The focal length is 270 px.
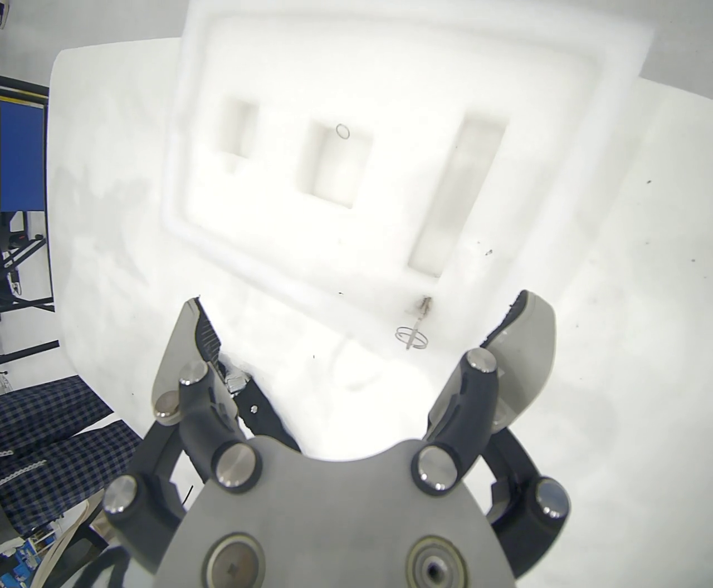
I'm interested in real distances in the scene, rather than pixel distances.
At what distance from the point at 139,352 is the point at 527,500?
1.620 ft

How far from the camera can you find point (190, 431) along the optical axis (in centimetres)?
7.2

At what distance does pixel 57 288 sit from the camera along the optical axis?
19.66 inches

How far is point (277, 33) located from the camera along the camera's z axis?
0.172m

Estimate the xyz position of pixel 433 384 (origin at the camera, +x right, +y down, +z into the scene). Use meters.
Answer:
(0.071, 0.082, 0.216)

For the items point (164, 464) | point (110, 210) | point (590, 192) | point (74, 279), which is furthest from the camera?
point (74, 279)

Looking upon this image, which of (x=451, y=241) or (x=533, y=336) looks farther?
(x=451, y=241)

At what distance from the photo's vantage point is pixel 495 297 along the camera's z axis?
152 mm

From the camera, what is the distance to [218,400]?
0.084m

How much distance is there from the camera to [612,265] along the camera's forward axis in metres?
0.154

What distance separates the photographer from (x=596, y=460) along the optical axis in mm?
174

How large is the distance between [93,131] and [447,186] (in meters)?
0.478

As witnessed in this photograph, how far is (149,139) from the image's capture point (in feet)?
0.980

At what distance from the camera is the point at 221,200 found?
226mm

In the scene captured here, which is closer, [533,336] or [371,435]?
[533,336]

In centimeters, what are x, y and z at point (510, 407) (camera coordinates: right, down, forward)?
(5.2, 3.8, 8.1)

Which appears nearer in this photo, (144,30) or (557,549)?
(557,549)

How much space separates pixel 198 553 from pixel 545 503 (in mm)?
83

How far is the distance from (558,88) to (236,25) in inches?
8.47

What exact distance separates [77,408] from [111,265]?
704 mm

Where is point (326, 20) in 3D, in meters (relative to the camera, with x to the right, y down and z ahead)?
(-0.012, -0.164, 0.157)

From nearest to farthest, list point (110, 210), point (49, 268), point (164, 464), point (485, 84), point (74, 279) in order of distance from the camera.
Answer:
point (164, 464) < point (485, 84) < point (110, 210) < point (74, 279) < point (49, 268)

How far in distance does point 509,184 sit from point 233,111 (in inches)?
8.05
